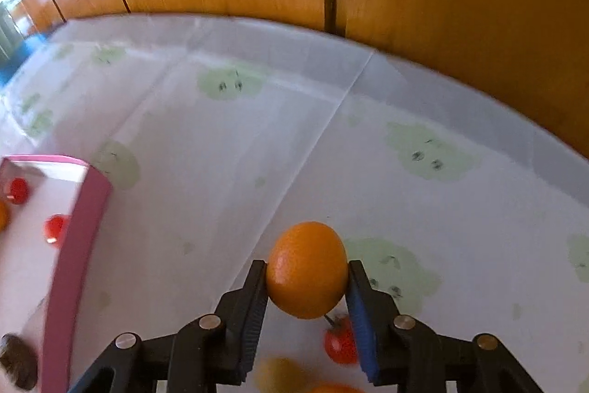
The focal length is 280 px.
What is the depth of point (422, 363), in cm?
6.0
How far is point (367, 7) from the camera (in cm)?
22.2
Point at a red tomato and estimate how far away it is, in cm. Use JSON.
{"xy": [339, 338], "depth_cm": 12.2}
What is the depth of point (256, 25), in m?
0.260
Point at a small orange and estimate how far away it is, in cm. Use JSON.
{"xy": [308, 260], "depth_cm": 10.2}
